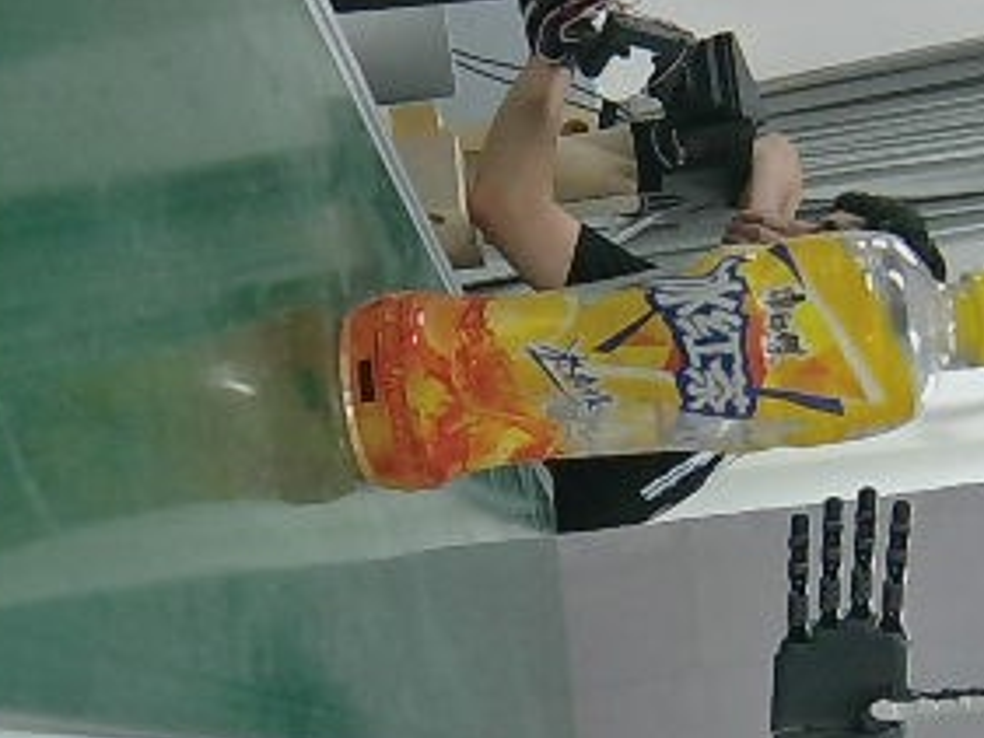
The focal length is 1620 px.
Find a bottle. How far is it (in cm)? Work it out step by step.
Position in the image: (807, 341)
Opposite edges: (677, 275), (702, 448)
Apparent size = √((702 − 677)² + (448 − 275)²) = 175 px
Real size ≈ 5.7 cm
Distance = focal length × real size / apparent size = 1620 × 5.7 / 175 = 52.8 cm
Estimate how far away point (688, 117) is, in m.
2.017
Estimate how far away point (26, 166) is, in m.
0.272
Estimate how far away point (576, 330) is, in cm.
52.2
